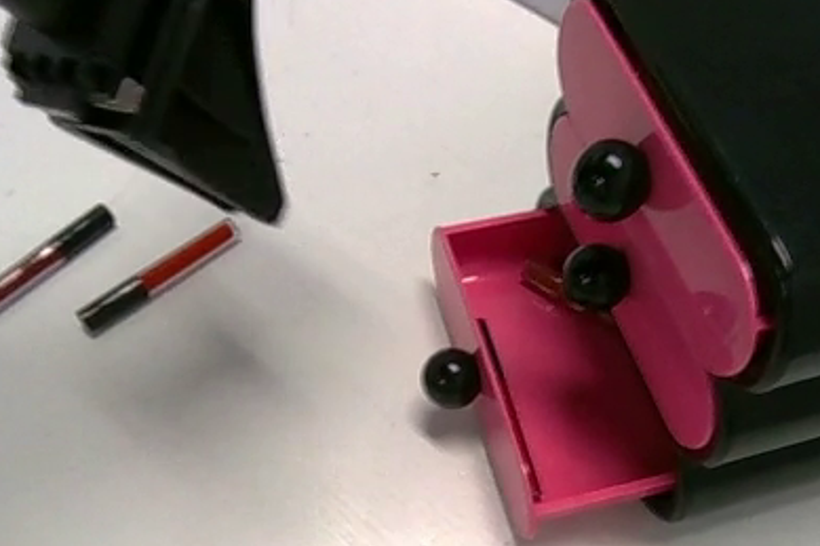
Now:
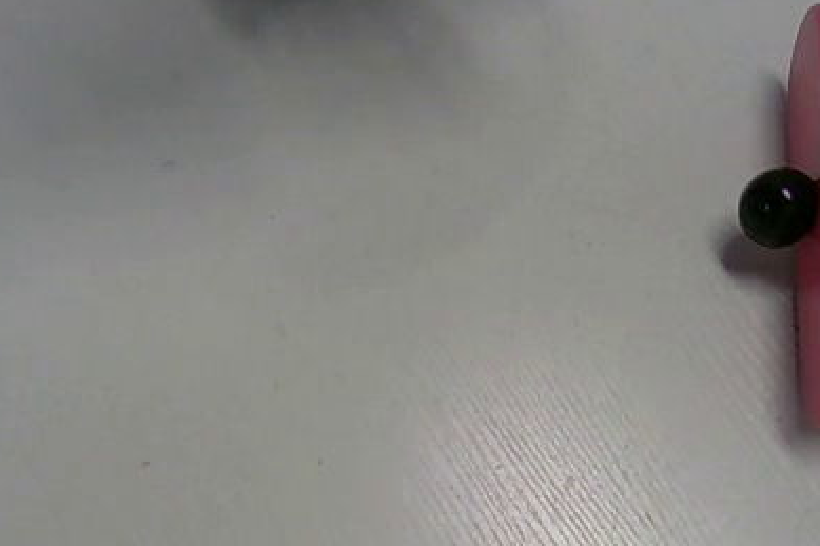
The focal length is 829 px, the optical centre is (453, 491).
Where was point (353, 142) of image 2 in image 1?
[95, 413]
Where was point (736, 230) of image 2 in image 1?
[427, 404]
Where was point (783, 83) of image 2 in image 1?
[432, 285]
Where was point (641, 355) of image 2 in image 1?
[383, 523]
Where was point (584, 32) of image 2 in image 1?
[269, 280]
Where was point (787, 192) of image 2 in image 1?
[453, 367]
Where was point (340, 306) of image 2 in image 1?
out of view
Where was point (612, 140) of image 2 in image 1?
[313, 359]
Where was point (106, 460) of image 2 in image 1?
out of view
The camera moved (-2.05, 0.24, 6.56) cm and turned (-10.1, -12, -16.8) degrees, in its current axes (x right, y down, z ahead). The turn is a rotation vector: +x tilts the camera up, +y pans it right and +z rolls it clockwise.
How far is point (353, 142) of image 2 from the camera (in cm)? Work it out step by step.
In image 1: (95, 413)
Lens distortion: small
With the camera's turn undone = (95, 413) rotated by (10.1, 12, 16.8) degrees = (331, 198)
Shift in y = 198 − 142 = 56 px
Pixels from centre = 198 − 491 = -293 px
Depth = (focal length × move down − pixels from centre × move ahead) ÷ shift = (829 × 0.24 − (-293) × 6.56) ÷ 56 = (198.96 − (-1922.08)) ÷ 56 = 2121.04 ÷ 56 = 37.9 cm
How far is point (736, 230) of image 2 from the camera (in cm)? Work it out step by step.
In image 1: (427, 404)
Lens distortion: small
With the camera's turn undone = (427, 404) rotated by (10.1, 12, 16.8) degrees = (653, 273)
Shift in x = 653 − 736 = -83 px
Pixels from centre = 653 − 453 = 200 px
Depth = (focal length × move right − pixels from centre × move ahead) ÷ shift = (829 × (-2.05) − 200 × 6.56) ÷ (-83) = (-1699.45 − 1312) ÷ (-83) = -3011.45 ÷ (-83) = 36.3 cm
